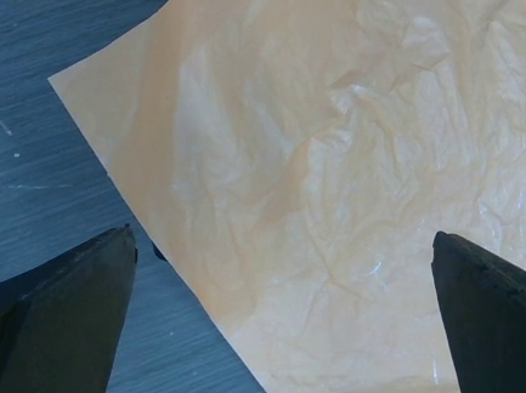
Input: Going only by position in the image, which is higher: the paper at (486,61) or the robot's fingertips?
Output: the paper at (486,61)
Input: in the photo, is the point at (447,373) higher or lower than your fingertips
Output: lower
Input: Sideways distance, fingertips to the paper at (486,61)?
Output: 135 mm right
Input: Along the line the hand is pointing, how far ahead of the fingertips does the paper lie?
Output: ~203 mm
